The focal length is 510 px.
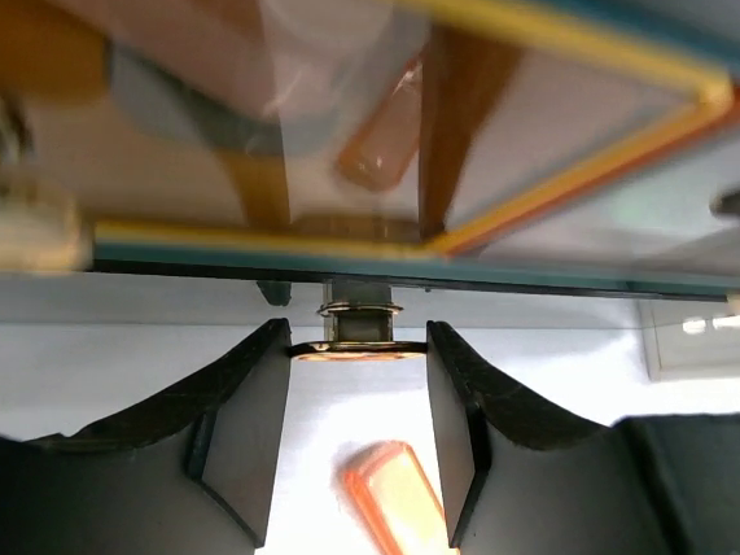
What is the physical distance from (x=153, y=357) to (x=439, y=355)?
0.100 metres

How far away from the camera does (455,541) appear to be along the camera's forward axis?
0.095 m

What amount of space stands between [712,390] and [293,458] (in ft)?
0.749

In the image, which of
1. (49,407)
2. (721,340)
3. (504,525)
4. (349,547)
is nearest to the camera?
(504,525)

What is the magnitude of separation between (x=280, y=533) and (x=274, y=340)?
81 mm

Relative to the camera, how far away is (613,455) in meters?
0.039

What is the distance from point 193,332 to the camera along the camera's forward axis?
171 mm

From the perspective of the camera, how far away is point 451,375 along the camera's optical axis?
0.099 m

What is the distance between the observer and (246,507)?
0.101 metres

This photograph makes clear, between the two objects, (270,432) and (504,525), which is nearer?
(504,525)

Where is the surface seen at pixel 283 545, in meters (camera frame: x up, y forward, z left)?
(-0.089, 0.167, 0.029)

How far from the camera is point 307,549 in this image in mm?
170

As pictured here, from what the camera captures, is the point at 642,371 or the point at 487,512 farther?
the point at 642,371

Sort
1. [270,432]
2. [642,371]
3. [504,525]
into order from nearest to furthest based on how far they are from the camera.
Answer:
1. [504,525]
2. [270,432]
3. [642,371]

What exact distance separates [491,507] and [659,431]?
39 mm

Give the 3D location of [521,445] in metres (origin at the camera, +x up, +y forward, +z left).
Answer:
(-0.018, 0.054, -0.016)

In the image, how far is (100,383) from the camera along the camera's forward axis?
0.515ft

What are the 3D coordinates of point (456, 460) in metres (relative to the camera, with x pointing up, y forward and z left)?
(-0.034, 0.095, -0.016)

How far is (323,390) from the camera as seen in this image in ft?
0.603

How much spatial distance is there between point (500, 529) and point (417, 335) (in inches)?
5.35

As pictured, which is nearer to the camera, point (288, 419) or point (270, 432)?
point (270, 432)

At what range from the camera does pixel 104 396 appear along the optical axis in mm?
157

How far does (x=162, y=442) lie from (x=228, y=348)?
11.3 centimetres
